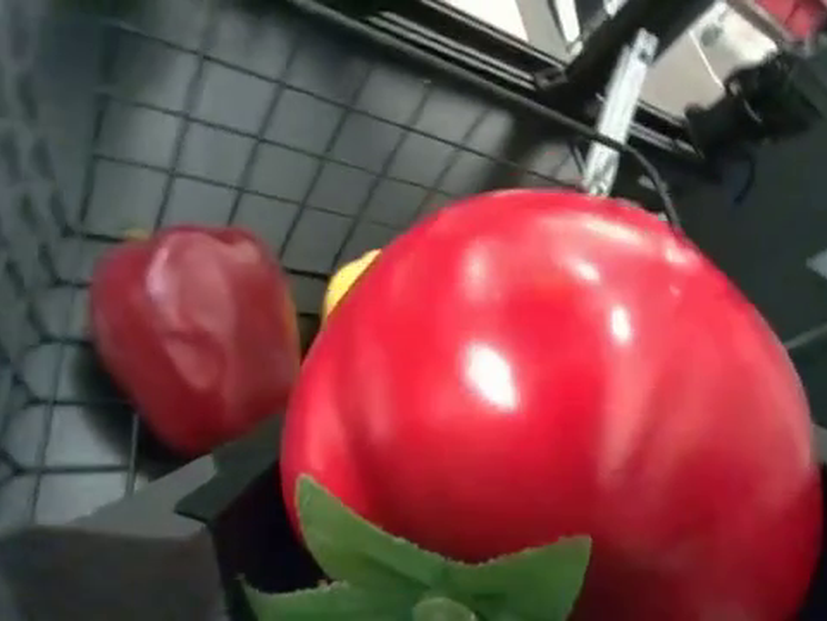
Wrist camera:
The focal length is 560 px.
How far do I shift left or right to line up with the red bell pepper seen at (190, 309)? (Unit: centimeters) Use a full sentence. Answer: Lining my fingers up with the red bell pepper seen at (190, 309) takes a sideways move of 11.3 centimeters to the left.
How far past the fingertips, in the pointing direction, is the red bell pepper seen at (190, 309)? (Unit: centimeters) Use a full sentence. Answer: The forward offset of the red bell pepper seen at (190, 309) from the gripper's fingertips along the tool axis is 8.7 centimeters.
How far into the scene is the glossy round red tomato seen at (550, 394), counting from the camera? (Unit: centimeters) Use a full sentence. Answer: The glossy round red tomato seen at (550, 394) is at a depth of 5.8 centimeters.
